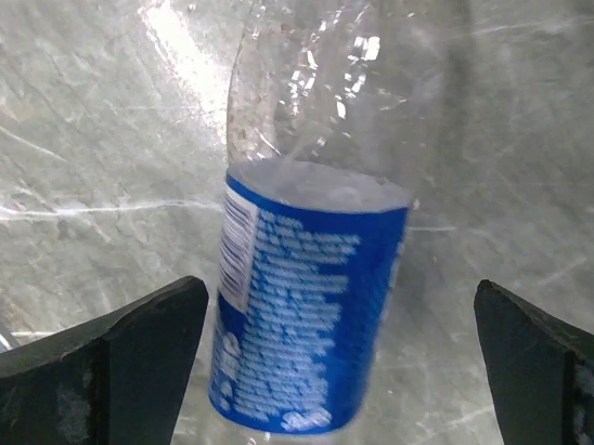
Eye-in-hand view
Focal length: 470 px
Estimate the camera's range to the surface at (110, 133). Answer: Roughly 19 centimetres.
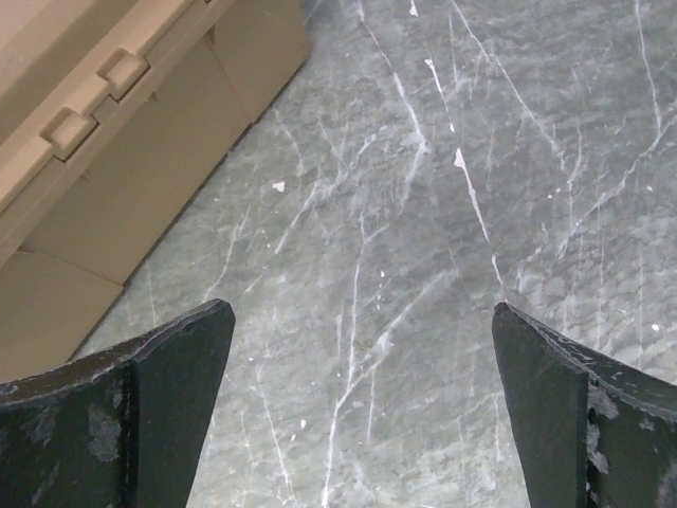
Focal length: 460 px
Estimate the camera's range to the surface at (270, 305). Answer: Roughly 42 centimetres.
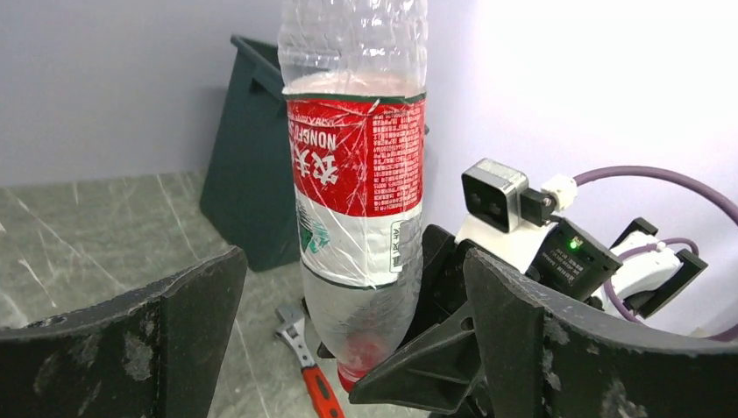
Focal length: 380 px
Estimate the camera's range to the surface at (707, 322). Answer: Roughly 68 centimetres.
